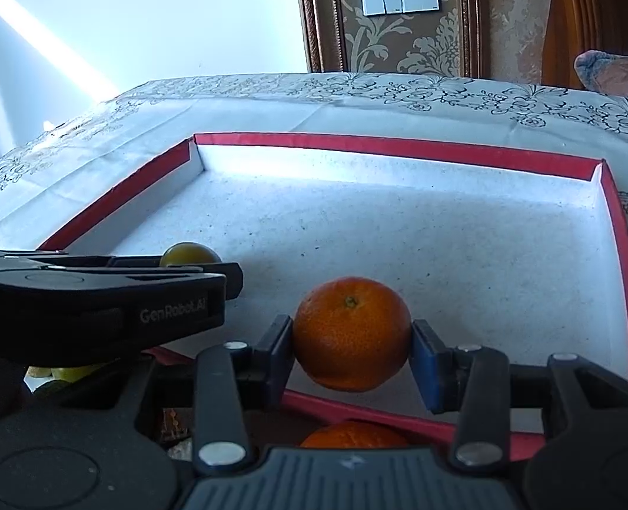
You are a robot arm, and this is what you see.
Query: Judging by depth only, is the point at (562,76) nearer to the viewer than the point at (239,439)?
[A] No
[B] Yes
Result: [A]
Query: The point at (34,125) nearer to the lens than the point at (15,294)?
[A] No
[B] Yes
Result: [A]
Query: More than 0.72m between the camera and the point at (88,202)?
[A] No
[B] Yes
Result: [A]
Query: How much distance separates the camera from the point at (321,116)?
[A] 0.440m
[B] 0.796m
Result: [A]
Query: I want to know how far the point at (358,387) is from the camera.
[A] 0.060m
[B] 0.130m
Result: [B]
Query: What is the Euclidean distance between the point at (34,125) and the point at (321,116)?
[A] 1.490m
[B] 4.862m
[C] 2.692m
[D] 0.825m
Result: [D]
